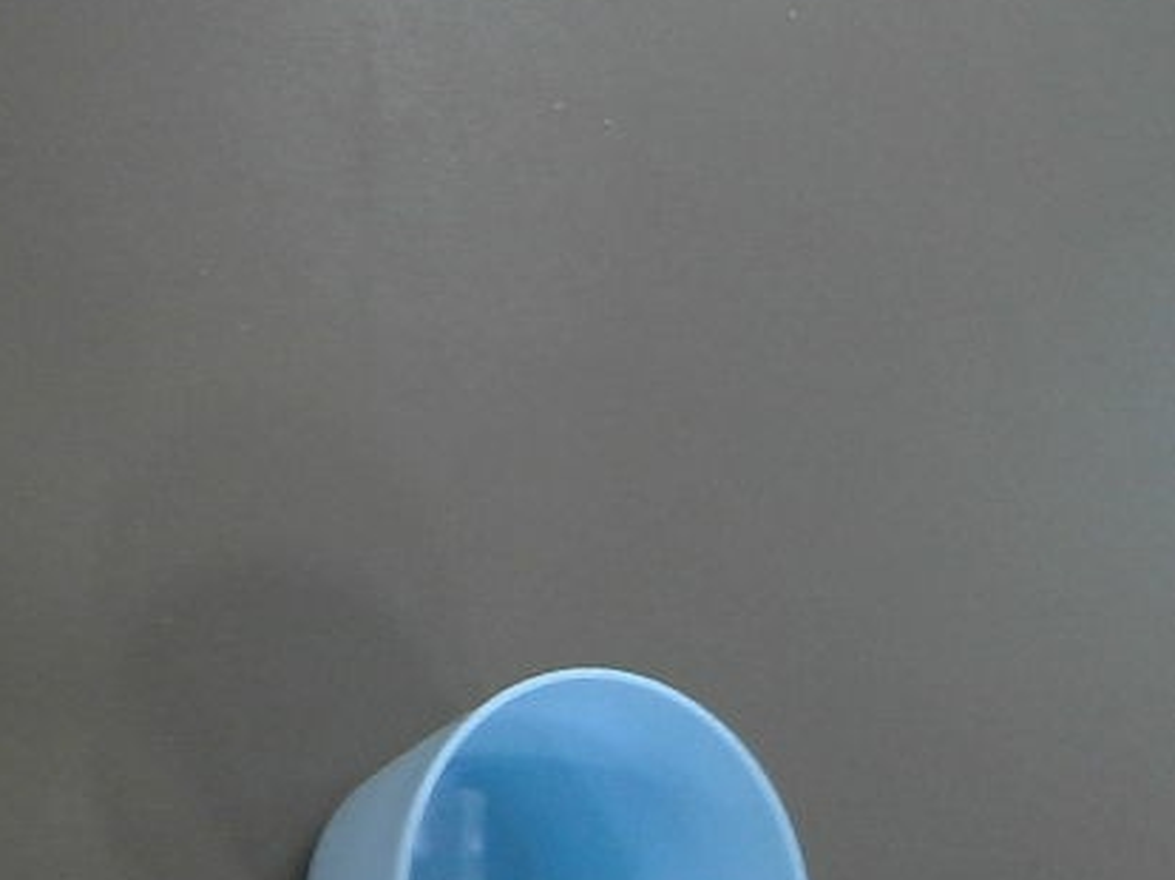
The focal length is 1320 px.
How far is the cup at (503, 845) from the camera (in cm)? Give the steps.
True size ≈ 9.5 cm
Endpoints: (316, 845), (798, 845)
Apparent size = 798 - 316 = 482 px
Depth = focal length * true size / apparent size = 1320 * 9.5 / 482 = 26.0 cm
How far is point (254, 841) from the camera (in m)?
0.274
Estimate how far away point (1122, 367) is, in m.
0.396
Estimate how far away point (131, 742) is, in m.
0.274
